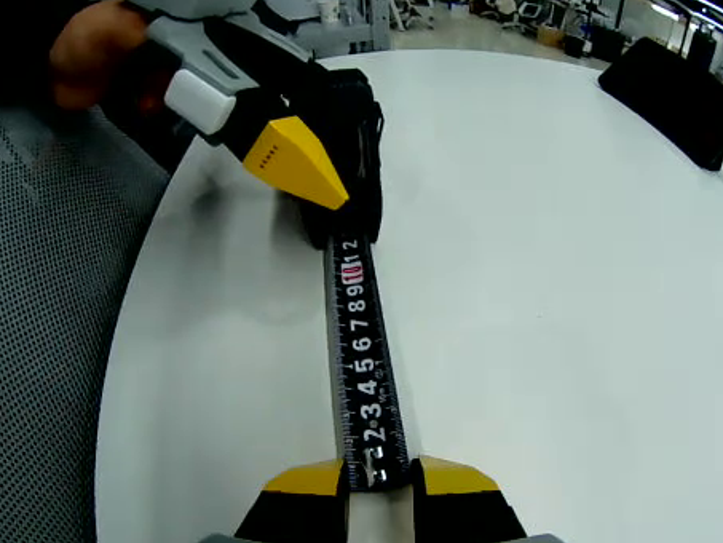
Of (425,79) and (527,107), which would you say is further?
(425,79)

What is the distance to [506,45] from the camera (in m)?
2.878

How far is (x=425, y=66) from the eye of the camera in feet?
1.277

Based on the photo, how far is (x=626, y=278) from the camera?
0.533ft

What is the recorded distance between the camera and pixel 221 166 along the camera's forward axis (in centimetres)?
26.7

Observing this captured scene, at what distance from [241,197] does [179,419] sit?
15.9 cm

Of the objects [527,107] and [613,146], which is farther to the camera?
[527,107]

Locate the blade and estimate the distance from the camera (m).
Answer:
(361, 366), 0.133 m

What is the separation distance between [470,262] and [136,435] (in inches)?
7.92

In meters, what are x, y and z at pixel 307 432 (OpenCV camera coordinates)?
(-0.023, 0.067, 0.130)

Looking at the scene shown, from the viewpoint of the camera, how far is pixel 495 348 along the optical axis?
0.146m

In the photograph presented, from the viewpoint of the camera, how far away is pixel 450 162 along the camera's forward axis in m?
0.238

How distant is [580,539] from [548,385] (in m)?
0.075

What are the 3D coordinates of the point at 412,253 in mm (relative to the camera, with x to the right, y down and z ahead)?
(28, -10, 185)

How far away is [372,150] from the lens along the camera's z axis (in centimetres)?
15.8

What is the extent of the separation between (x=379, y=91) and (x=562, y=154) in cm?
20.1

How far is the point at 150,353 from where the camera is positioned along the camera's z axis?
16.0 cm

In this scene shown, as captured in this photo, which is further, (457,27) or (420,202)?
(457,27)
